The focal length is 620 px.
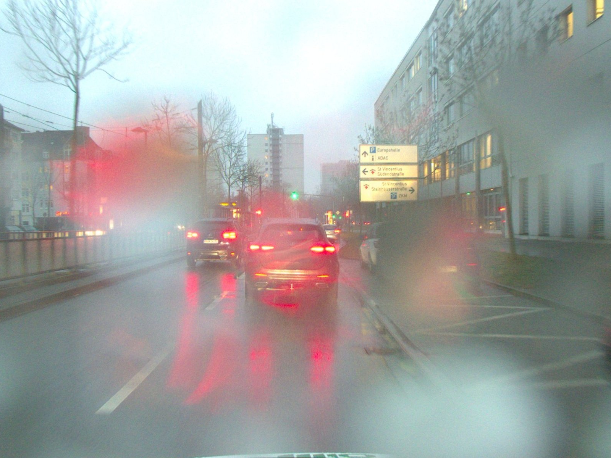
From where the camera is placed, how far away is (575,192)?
27.4 metres

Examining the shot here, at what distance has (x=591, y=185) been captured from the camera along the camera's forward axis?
85.8 ft

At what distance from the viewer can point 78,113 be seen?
53.5 feet

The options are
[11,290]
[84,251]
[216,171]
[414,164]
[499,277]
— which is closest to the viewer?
[11,290]

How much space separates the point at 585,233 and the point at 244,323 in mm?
20330

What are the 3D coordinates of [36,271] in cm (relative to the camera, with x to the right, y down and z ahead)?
(-566, 85, 1289)

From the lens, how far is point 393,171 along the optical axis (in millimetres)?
28440

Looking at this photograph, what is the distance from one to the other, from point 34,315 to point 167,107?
2141 centimetres

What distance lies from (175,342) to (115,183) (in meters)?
49.9

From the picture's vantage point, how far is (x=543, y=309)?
10311 millimetres

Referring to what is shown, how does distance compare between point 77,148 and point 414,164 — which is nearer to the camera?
point 77,148

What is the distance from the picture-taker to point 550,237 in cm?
3036

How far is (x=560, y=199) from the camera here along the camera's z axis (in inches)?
1145

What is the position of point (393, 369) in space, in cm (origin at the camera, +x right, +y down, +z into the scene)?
(402, 612, 2838)

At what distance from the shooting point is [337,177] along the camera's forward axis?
1123 inches

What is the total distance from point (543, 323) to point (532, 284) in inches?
149

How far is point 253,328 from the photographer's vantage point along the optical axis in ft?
36.5

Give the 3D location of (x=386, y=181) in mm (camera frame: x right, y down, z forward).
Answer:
(3704, -2073, 28426)

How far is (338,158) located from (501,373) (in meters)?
22.5

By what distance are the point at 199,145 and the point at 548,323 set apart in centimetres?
2967

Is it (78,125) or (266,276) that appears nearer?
(266,276)

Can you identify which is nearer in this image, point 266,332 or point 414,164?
point 266,332

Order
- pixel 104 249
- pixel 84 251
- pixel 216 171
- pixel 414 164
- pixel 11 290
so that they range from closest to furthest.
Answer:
pixel 11 290, pixel 84 251, pixel 104 249, pixel 414 164, pixel 216 171
